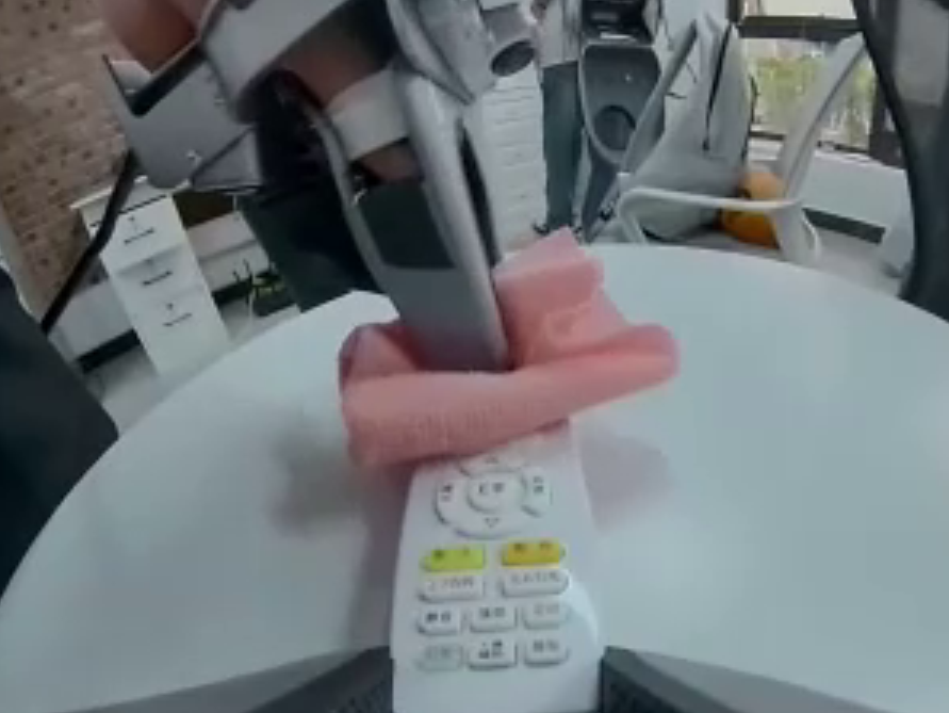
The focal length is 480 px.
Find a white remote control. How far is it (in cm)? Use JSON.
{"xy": [487, 586], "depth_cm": 11.6}
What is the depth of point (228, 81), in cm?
9.8
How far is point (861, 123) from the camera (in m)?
2.093
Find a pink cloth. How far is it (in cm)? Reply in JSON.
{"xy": [509, 398], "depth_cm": 14.6}
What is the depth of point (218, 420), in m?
0.233
